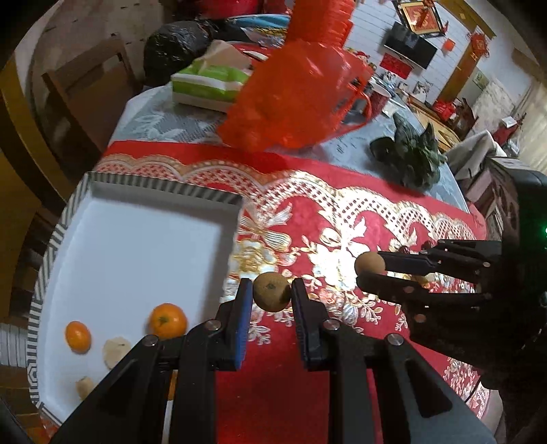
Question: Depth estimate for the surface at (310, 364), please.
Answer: 64 mm

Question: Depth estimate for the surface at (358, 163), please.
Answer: 342 mm

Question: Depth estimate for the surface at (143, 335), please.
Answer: 157 mm

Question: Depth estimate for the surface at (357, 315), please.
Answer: 206 mm

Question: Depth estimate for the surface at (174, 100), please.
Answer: 330 mm

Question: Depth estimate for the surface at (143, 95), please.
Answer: 554 mm

